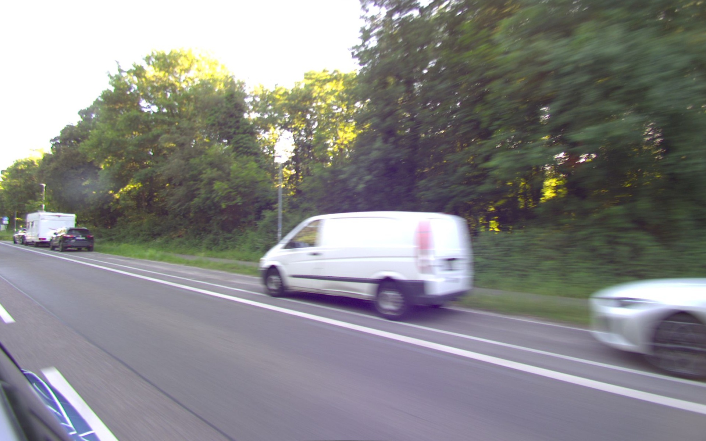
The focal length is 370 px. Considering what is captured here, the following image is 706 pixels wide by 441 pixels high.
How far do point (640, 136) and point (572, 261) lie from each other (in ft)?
12.2

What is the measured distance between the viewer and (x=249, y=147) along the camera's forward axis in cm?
2668

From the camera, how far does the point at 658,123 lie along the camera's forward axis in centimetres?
843

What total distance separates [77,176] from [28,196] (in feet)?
170

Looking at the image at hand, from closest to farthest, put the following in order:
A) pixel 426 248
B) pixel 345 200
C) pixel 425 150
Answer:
pixel 426 248 → pixel 345 200 → pixel 425 150

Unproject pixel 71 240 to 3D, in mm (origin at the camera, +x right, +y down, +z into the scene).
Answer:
(-17890, 1307, 23736)

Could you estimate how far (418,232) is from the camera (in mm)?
6008

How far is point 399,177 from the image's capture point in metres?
20.5

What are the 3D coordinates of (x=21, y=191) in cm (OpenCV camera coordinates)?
(-6293, -523, 7075)

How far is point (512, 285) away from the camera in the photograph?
412 inches

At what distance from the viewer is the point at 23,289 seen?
9.01 metres

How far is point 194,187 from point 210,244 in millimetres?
4177

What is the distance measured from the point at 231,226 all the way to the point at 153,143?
10.6 meters

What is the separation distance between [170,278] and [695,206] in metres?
15.0

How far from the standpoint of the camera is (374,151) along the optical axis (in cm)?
1488

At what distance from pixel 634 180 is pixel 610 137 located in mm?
2365

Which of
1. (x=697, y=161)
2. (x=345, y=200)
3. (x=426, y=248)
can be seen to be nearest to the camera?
(x=426, y=248)

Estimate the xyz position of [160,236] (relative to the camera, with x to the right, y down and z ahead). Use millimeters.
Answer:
(-17136, 1572, 33663)

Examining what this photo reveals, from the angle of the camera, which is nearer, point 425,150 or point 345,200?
point 345,200

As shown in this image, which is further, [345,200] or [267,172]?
[267,172]

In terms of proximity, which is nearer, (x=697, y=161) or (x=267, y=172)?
(x=697, y=161)

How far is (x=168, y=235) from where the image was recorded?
30504mm

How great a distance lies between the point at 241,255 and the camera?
19996mm
